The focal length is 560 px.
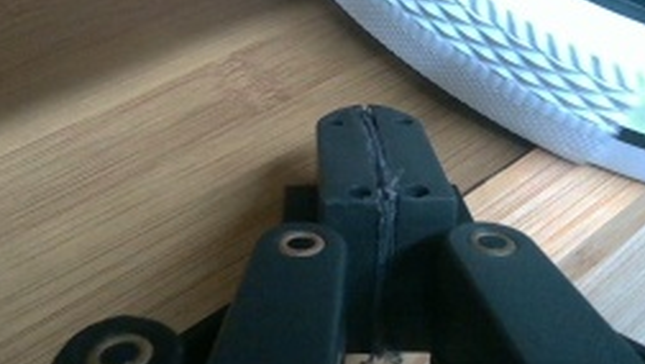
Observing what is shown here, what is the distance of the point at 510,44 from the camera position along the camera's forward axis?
101 mm

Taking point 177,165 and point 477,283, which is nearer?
point 477,283

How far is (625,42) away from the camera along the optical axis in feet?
0.312

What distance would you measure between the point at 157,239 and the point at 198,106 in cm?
3.4

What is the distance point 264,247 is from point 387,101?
0.227ft

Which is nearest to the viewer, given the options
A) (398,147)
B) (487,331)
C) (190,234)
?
(487,331)

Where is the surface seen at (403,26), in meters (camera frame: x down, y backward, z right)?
(-0.032, -0.113, 0.017)

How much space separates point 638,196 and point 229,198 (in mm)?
84

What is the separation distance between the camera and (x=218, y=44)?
0.448ft

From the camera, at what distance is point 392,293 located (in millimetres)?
79

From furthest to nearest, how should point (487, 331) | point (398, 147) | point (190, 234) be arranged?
point (190, 234) → point (398, 147) → point (487, 331)

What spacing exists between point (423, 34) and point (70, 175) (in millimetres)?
78

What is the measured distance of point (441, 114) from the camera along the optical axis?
12.8cm

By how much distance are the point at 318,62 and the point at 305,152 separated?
0.027m

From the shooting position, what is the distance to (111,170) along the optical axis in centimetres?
11.6

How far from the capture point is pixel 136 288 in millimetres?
103

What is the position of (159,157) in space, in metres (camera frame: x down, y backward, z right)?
(-0.005, -0.118, -0.035)

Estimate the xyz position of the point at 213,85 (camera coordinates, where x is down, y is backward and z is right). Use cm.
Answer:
(-2.3, -12.9, -2.6)

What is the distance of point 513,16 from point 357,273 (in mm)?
56

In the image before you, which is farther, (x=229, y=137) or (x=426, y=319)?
(x=229, y=137)

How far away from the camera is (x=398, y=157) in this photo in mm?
85

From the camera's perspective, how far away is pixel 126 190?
0.114 m

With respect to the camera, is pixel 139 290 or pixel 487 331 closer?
pixel 487 331
